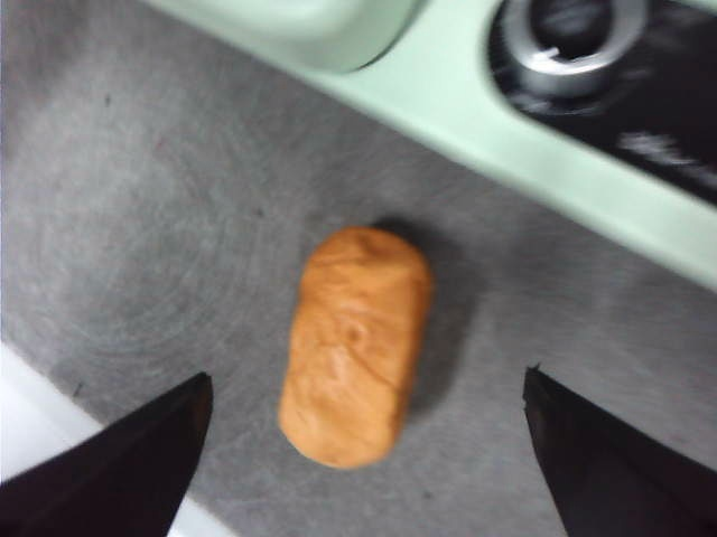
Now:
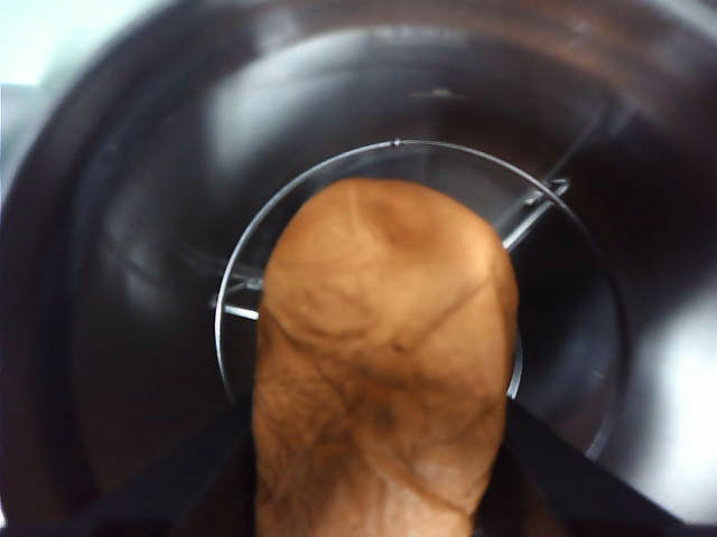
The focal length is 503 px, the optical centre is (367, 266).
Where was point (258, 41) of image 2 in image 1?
out of view
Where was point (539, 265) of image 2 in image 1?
out of view
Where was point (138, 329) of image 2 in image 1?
out of view
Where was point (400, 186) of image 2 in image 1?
moved
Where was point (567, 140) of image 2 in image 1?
out of view
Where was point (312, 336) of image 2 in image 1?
moved
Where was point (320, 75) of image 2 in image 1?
out of view
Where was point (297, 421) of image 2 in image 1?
moved
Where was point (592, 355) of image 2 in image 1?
out of view
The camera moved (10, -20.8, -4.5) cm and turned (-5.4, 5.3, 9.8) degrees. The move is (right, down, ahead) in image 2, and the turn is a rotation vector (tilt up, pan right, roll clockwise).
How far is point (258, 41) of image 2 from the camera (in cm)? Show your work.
In image 1: out of view, so can't triangulate
Depth by eye ≈ 12.6 cm
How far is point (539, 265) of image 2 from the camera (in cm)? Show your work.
In image 1: out of view, so can't triangulate
Depth by eye ≈ 13.4 cm
